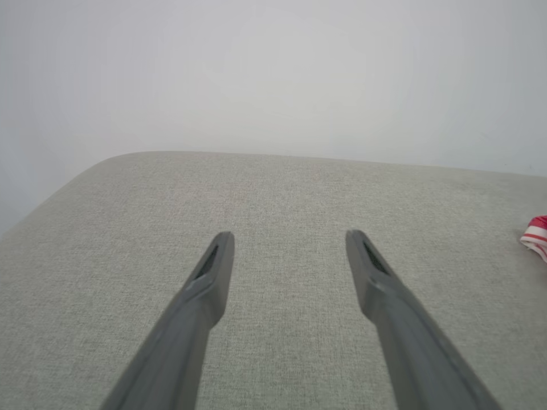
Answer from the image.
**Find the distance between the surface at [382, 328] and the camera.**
7.3cm

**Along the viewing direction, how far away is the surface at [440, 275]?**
24.4cm

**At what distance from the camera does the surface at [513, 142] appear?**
61.4cm

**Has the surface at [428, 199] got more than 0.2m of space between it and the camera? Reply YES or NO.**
YES

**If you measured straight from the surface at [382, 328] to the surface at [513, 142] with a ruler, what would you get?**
78.3cm

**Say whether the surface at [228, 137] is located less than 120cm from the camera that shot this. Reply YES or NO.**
YES

